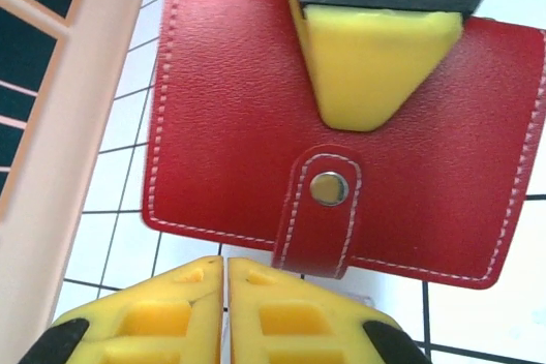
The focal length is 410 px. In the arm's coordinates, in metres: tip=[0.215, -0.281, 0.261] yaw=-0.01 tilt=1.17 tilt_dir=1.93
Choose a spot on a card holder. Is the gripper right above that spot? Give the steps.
Card holder: pixel (232, 137)
Where the gripper would land: (486, 347)
Gap right in the image ≈ 0.001 m
Gap up in the image ≈ 0.038 m
Image right, in the arm's axes = (cos(yaw), sin(yaw)) = (cos(-0.01), sin(-0.01)) = (1.000, -0.010)
Image up, in the arm's axes = (-sin(yaw), cos(yaw)) = (0.010, 1.000)
Move = gap right × image right + gap up × image up = 0.001 × (1.000, -0.010) + 0.038 × (0.010, 1.000) = (0.001, 0.038) m
New position = tip + move = (0.215, -0.281) + (0.001, 0.038) = (0.216, -0.243) m
Distance to move = √(0.001² + 0.038²) = 0.038 m
Lined up (within 0.02 m)? 0.038 ≥ 0.02, so no
